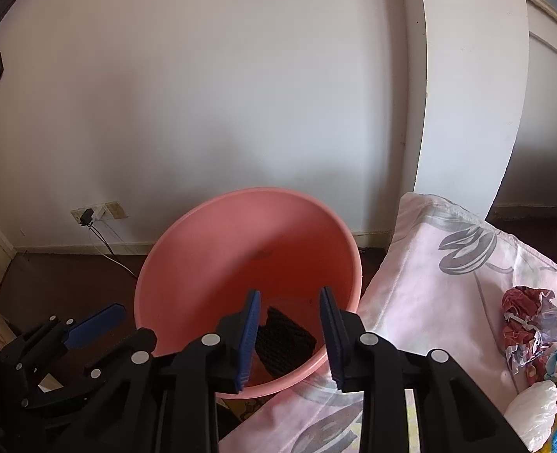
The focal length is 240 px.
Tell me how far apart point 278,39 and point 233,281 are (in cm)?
47.5

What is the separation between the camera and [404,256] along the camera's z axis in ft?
0.683

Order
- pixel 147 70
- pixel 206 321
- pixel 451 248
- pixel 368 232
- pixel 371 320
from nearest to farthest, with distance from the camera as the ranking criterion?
pixel 371 320 < pixel 451 248 < pixel 206 321 < pixel 147 70 < pixel 368 232

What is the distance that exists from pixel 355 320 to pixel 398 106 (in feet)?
1.769

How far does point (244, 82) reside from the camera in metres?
0.466

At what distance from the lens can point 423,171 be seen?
1.466ft

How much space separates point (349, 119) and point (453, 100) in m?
0.251

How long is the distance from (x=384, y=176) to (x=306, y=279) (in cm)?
41.9

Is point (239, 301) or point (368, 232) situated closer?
point (239, 301)

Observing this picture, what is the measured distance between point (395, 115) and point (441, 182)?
0.618ft

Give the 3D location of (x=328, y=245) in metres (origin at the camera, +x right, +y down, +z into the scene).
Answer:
(0.052, 0.019, 0.245)

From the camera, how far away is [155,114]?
0.529 meters

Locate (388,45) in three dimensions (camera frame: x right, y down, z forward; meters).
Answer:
(0.222, -0.381, 0.354)

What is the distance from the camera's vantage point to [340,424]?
0.127 m

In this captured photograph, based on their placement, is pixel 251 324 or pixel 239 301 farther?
pixel 239 301

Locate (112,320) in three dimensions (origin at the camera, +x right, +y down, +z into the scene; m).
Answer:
(-0.131, 0.072, 0.145)

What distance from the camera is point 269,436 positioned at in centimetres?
12.6

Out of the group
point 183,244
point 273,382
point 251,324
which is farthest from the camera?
point 183,244

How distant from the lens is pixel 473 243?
7.75 inches

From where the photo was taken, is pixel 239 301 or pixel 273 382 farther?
pixel 239 301

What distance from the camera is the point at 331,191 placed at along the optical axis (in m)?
0.666

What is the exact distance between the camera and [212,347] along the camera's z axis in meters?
0.073

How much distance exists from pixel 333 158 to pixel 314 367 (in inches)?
21.11
